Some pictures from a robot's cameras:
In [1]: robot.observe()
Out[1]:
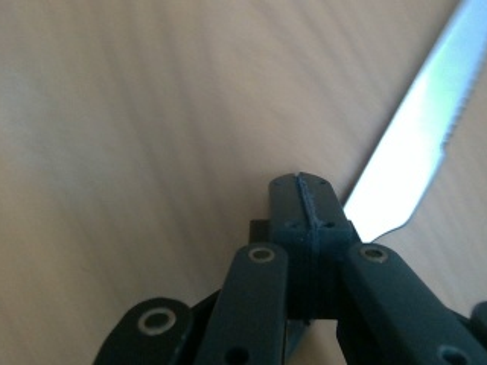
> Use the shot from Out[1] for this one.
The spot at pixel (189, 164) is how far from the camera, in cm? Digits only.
11.5
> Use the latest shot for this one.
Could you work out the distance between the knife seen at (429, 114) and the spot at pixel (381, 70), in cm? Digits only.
2.2
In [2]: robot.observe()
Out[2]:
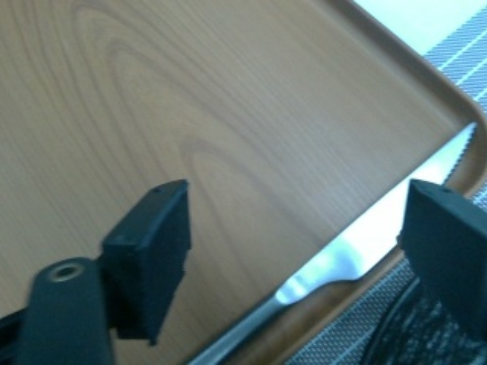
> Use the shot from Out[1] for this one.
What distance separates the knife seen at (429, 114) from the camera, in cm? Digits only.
10.5
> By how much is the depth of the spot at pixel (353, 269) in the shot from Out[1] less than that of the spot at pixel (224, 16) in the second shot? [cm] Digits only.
14.4
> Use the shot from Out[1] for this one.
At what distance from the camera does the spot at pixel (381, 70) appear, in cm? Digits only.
10.7
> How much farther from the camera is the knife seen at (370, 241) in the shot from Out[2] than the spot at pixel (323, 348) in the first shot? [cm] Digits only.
5.5
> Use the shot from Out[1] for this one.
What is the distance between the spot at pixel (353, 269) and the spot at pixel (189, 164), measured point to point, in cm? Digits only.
6.9
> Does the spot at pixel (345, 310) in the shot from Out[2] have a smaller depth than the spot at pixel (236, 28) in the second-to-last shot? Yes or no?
No.
